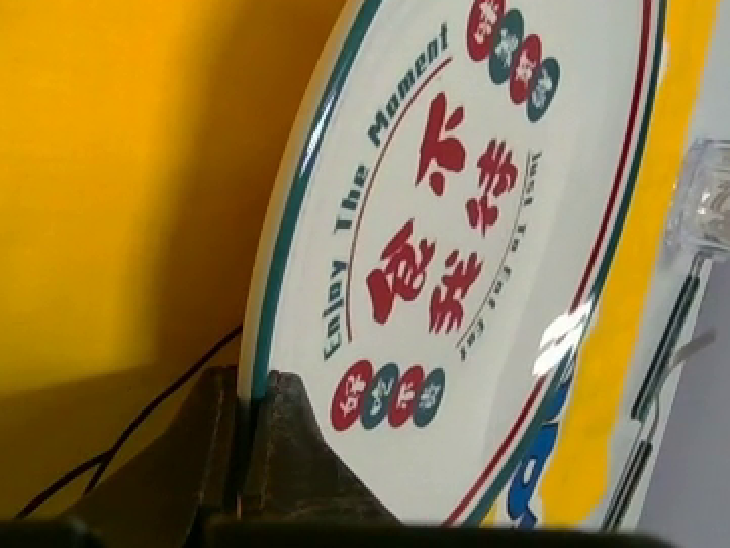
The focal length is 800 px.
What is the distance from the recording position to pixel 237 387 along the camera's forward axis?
0.420ft

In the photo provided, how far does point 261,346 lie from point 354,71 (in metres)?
0.06

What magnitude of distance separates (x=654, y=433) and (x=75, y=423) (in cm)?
58.6

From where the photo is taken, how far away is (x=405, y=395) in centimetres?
21.7

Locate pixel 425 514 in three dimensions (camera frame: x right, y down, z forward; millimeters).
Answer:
(19, 76, 251)

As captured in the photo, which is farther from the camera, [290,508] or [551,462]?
[551,462]

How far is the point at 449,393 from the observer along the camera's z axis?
244 millimetres

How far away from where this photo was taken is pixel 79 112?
10.8 cm

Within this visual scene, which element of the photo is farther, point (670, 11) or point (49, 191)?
point (670, 11)

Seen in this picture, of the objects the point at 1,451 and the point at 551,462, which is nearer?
the point at 1,451

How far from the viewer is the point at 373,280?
183 mm

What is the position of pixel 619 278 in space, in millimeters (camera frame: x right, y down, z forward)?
(121, 2, 395)

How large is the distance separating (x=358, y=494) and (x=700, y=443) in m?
0.72

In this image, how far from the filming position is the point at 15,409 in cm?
11.0

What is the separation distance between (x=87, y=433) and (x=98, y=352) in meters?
0.01

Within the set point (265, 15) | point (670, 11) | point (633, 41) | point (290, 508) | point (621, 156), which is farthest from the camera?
point (670, 11)

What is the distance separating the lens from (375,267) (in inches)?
7.13

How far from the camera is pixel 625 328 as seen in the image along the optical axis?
435mm

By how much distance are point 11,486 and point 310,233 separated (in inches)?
2.74

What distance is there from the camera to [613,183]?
11.72 inches

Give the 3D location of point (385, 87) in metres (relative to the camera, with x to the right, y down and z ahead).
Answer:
(0.004, -0.037, 0.161)

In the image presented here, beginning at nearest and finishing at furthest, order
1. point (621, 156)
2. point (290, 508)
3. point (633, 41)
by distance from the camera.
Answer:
point (290, 508)
point (633, 41)
point (621, 156)

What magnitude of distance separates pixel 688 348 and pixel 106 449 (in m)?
0.57
